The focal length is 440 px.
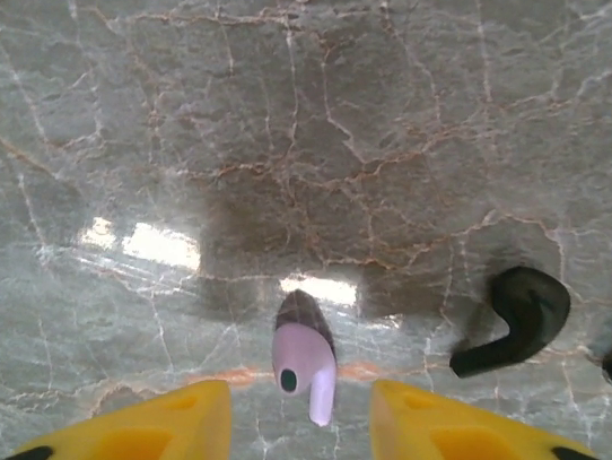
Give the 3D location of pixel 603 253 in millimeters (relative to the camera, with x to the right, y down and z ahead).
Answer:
(67, 5, 99)

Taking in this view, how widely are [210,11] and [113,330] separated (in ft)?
0.262

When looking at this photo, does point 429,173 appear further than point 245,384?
No

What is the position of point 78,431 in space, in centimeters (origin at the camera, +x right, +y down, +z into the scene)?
(-3.5, 3.1, 6.7)

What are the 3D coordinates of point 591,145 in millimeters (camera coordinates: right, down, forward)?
(58, -17, 90)

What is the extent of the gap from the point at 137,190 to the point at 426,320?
74 mm

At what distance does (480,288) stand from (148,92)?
8.6 centimetres

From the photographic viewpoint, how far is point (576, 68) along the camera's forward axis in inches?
3.35

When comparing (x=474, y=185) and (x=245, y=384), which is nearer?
(x=474, y=185)

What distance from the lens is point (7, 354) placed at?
117mm

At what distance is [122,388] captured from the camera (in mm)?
120

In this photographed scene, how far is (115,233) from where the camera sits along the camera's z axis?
10.2 centimetres

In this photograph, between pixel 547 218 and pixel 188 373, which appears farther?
pixel 188 373

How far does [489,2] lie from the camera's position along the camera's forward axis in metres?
0.081

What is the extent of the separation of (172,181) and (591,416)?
0.123 m

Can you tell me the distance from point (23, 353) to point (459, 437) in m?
0.111

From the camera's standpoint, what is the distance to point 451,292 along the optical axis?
0.105 m

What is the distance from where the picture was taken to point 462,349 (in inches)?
4.35

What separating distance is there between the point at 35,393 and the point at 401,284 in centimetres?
10.6

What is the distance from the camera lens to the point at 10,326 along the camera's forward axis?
113mm

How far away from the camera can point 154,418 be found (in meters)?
0.071
